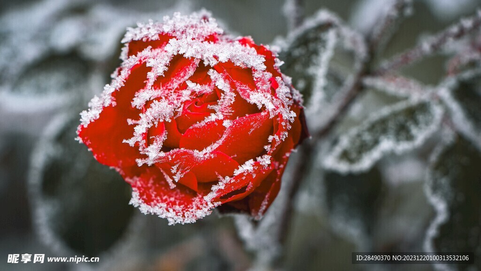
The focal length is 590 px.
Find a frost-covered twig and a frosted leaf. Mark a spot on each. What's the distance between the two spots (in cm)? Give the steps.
Frost-covered twig: pixel (295, 188), depth ≈ 20.0 cm
Frosted leaf: pixel (71, 193), depth ≈ 21.4 cm
Gap across the image ≈ 8.1 cm
Depth gap = 21.4 - 20.0 = 1.4 cm
Distance = sqrt(gap across the image^2 + depth gap^2) = sqrt(8.1^2 + 1.4^2) = 8.2 cm
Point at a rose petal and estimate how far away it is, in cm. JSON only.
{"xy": [116, 124], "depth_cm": 14.9}
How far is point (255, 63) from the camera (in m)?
0.14
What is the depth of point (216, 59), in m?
0.14
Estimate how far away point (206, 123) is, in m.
0.14
